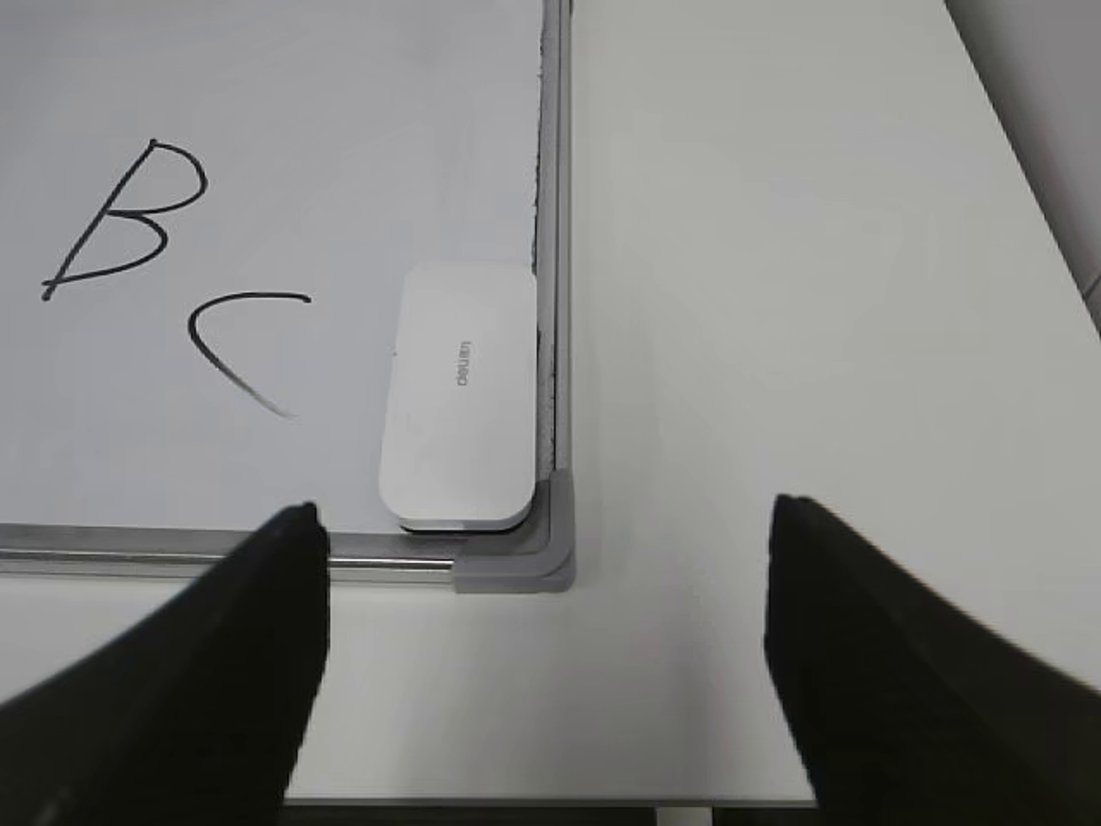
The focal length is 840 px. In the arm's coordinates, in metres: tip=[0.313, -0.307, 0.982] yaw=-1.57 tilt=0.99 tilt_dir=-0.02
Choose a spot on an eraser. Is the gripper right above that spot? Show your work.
Eraser: at (458, 396)
Spot straight below the gripper: (512, 769)
Error right in the picture ≈ -0.024 m
Error up in the picture ≈ 0.140 m
Picture right, in the arm's axes = (cos(yaw), sin(yaw)) = (cos(-1.57), sin(-1.57)) = (0.001, -1.000)
Picture up, in the arm's axes = (-sin(yaw), cos(yaw)) = (1.000, 0.001)
Move = error right × picture right + error up × picture up = -0.024 × (0.001, -1.000) + 0.140 × (1.000, 0.001) = (0.140, 0.024) m
Target = tip + move = (0.313, -0.307) + (0.140, 0.024) = (0.453, -0.283) m
Length of the move = √(0.140² + 0.024²) = 0.142 m
Lined up (within 0.02 m)? 0.142 ≥ 0.02, so no
